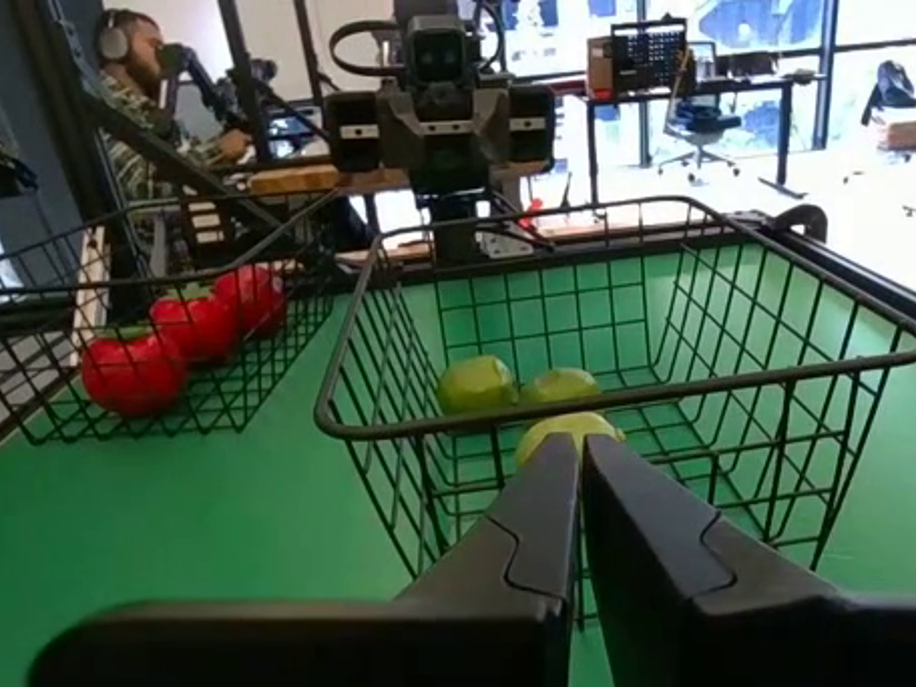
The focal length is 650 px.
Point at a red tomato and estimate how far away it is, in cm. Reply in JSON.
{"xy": [133, 370], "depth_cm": 49.4}
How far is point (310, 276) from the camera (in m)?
0.75
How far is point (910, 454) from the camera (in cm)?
37.3
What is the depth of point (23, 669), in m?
0.29
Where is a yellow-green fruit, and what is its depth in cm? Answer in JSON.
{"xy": [477, 382], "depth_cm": 42.3}
